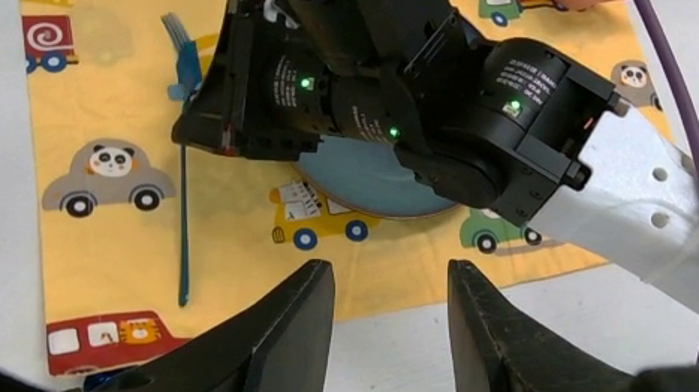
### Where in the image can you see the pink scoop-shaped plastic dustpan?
pink scoop-shaped plastic dustpan not found

